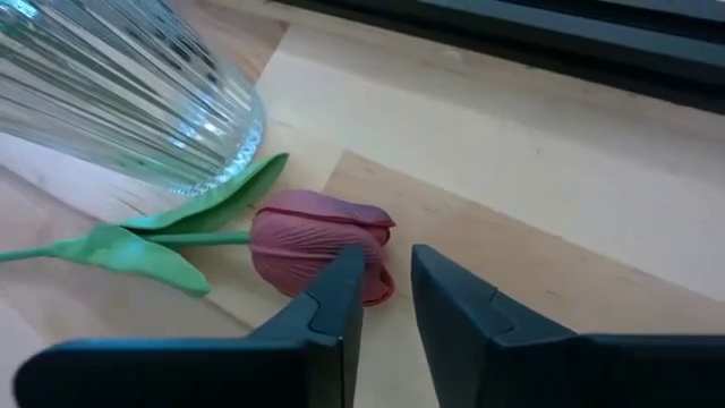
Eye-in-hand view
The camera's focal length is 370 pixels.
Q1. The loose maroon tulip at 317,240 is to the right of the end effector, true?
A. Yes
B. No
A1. B.

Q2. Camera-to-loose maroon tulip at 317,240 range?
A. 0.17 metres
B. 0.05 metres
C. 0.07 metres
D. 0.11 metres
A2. D.

